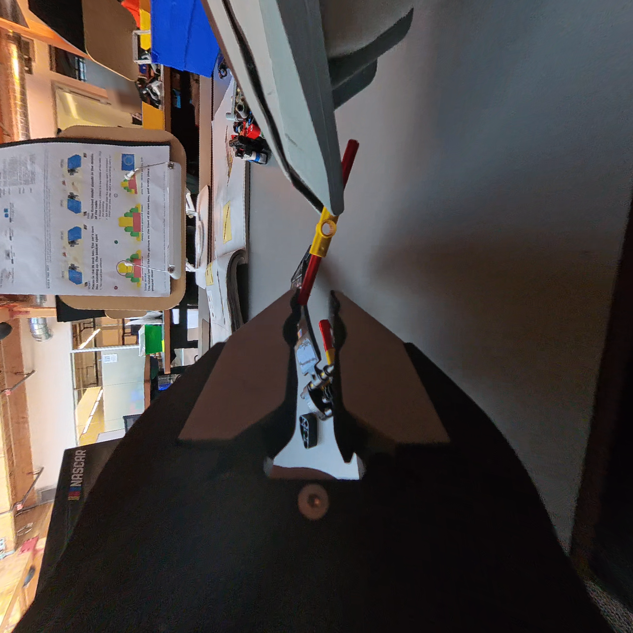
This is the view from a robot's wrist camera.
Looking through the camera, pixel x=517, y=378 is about 9.4 cm away.
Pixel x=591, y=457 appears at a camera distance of 7.9 cm.
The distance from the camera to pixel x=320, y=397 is 16.7 cm.
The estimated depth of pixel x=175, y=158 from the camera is 50.3 cm.
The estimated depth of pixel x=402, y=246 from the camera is 13.6 cm.
